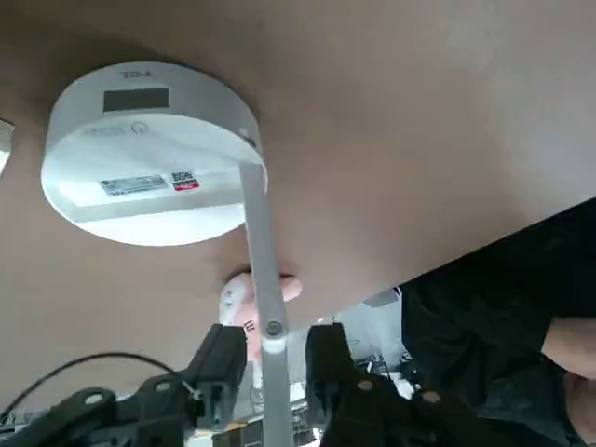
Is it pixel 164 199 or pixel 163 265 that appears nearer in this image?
pixel 164 199

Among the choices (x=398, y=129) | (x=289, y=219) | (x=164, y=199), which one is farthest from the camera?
(x=289, y=219)

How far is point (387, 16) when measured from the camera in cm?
17.9

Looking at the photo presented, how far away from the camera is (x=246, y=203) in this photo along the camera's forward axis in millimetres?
184

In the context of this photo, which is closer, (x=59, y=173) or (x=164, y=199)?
(x=59, y=173)

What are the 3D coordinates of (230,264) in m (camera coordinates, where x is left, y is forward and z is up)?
(0.073, 0.374, -0.039)

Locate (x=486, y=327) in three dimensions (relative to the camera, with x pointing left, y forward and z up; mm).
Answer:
(-297, 572, -160)

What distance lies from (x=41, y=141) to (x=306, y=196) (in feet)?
0.593

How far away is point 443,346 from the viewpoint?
25.61 inches

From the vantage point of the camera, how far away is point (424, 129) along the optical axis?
258 mm

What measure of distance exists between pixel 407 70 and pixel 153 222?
0.176 meters

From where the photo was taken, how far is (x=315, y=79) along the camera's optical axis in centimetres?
20.2

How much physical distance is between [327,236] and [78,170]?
0.236 meters

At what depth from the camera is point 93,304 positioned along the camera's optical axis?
38.7 centimetres

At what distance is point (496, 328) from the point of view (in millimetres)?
560

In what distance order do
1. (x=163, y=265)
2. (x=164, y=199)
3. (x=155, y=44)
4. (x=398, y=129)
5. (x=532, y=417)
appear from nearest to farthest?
(x=155, y=44) < (x=164, y=199) < (x=398, y=129) < (x=163, y=265) < (x=532, y=417)

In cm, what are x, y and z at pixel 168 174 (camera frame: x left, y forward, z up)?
(7.1, 19.3, 2.8)

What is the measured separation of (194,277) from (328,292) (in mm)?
206

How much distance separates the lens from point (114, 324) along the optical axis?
17.55 inches

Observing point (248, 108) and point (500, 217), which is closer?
point (248, 108)

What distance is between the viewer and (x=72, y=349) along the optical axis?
49.2 cm

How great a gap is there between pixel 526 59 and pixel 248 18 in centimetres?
17.3

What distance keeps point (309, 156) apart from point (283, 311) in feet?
0.434
